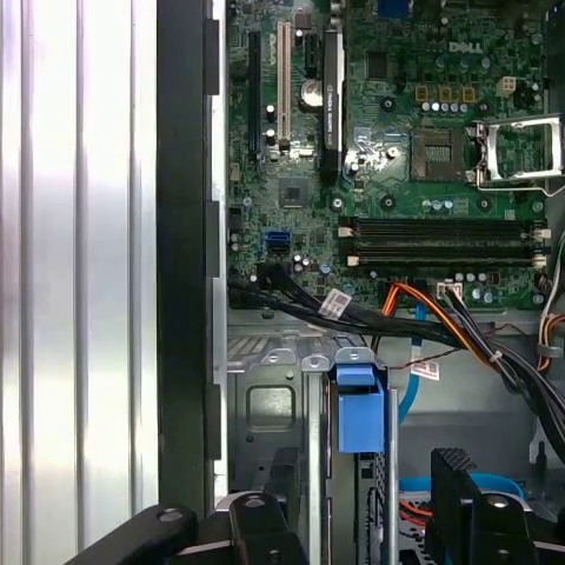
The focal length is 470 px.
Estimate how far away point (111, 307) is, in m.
0.36
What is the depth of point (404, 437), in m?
0.37
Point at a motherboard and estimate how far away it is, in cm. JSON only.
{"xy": [359, 97], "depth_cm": 35.3}
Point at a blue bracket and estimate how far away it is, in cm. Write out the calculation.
Position in the image: (359, 387)
Opposite edges: (360, 365), (362, 452)
Size in the image = sqrt((362 - 360)**2 + (452 - 365)**2) = 87 px
Physical size ~ 4.0 cm
Depth = focal length * physical size / size in the image = 470 * 4.0 / 87 = 21.6 cm
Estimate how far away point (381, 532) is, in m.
0.22
